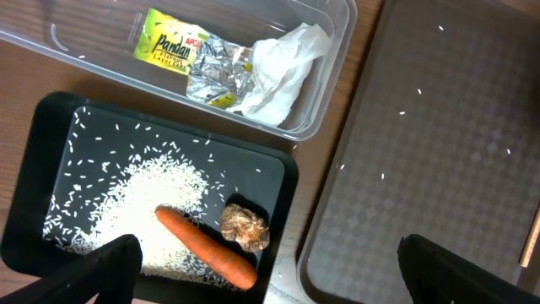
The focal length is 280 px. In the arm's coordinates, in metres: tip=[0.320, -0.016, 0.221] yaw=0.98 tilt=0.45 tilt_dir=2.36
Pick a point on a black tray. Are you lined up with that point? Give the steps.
Black tray: at (32, 257)
Spot straight below the gripper: (253, 177)
Offset right in the picture ≈ -0.238 m
Offset up in the picture ≈ -0.085 m
Picture right, in the arm's axes = (cos(yaw), sin(yaw)) = (cos(0.98), sin(0.98)) = (0.557, 0.830)
Picture up, in the arm's axes = (-sin(yaw), cos(yaw)) = (-0.830, 0.557)
Move = offset right × picture right + offset up × picture up = -0.238 × (0.557, 0.830) + (-0.085) × (-0.830, 0.557) = (-0.062, -0.245) m
Goal = tip + move = (0.320, -0.016) + (-0.062, -0.245) = (0.258, -0.261) m
Distance to move = √((-0.062)² + (-0.245)²) = 0.253 m
Lined up (within 0.02 m)? 0.253 ≥ 0.02, so no
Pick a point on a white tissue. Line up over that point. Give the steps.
White tissue: at (283, 55)
Spot straight below the gripper: (253, 177)
Offset right in the picture ≈ 0.029 m
Offset up in the picture ≈ 0.131 m
Picture right, in the arm's axes = (cos(yaw), sin(yaw)) = (cos(0.98), sin(0.98)) = (0.557, 0.830)
Picture up, in the arm's axes = (-sin(yaw), cos(yaw)) = (-0.830, 0.557)
Move = offset right × picture right + offset up × picture up = 0.029 × (0.557, 0.830) + 0.131 × (-0.830, 0.557) = (-0.093, 0.097) m
Goal = tip + move = (0.320, -0.016) + (-0.093, 0.097) = (0.227, 0.081) m
Distance to move = √((-0.093)² + 0.097²) = 0.134 m
Already lined up (within 0.02 m)? 0.134 ≥ 0.02, so no
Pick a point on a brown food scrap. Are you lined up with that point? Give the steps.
Brown food scrap: at (245, 227)
Spot straight below the gripper: (253, 177)
Offset right in the picture ≈ -0.009 m
Offset up in the picture ≈ -0.053 m
Picture right, in the arm's axes = (cos(yaw), sin(yaw)) = (cos(0.98), sin(0.98)) = (0.557, 0.830)
Picture up, in the arm's axes = (-sin(yaw), cos(yaw)) = (-0.830, 0.557)
Move = offset right × picture right + offset up × picture up = -0.009 × (0.557, 0.830) + (-0.053) × (-0.830, 0.557) = (0.039, -0.037) m
Goal = tip + move = (0.320, -0.016) + (0.039, -0.037) = (0.359, -0.053) m
Distance to move = √(0.039² + (-0.037)²) = 0.054 m
Lined up (within 0.02 m)? 0.054 ≥ 0.02, so no
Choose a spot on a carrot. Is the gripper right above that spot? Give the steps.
Carrot: at (224, 261)
Spot straight below the gripper: (253, 177)
Offset right in the picture ≈ -0.033 m
Offset up in the picture ≈ -0.089 m
Picture right, in the arm's axes = (cos(yaw), sin(yaw)) = (cos(0.98), sin(0.98)) = (0.557, 0.830)
Picture up, in the arm's axes = (-sin(yaw), cos(yaw)) = (-0.830, 0.557)
Move = offset right × picture right + offset up × picture up = -0.033 × (0.557, 0.830) + (-0.089) × (-0.830, 0.557) = (0.055, -0.077) m
Goal = tip + move = (0.320, -0.016) + (0.055, -0.077) = (0.375, -0.093) m
Distance to move = √(0.055² + (-0.077)²) = 0.095 m
Lined up (within 0.02 m)? 0.095 ≥ 0.02, so no
